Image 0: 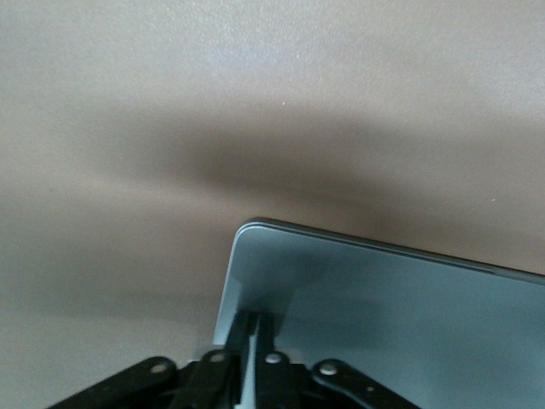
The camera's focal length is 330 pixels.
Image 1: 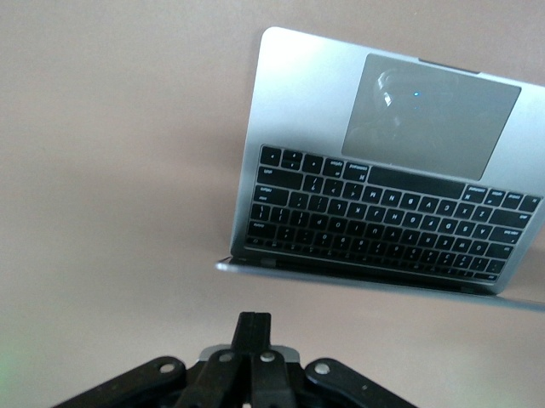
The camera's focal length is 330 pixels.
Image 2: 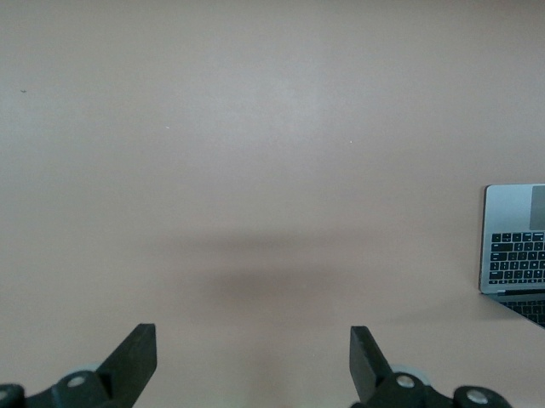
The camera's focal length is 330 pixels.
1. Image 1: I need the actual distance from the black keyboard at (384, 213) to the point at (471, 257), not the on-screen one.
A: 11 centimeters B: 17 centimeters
A: 11 centimeters
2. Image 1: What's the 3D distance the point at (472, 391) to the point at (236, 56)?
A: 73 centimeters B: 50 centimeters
B: 50 centimeters
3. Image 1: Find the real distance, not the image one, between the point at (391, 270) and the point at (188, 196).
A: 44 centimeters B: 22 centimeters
B: 22 centimeters
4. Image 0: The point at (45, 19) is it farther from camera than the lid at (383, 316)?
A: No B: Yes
A: No
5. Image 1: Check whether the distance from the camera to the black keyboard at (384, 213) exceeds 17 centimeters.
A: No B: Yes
B: Yes
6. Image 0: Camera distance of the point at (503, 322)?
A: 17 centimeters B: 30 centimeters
A: 17 centimeters
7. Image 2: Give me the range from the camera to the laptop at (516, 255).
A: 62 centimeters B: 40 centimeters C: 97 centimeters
A: 62 centimeters
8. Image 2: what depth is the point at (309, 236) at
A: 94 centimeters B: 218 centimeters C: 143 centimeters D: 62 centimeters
D: 62 centimeters
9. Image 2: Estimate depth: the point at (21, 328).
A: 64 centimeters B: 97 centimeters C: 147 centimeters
A: 64 centimeters
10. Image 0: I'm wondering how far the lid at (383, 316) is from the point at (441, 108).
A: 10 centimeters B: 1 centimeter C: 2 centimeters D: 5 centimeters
A: 10 centimeters
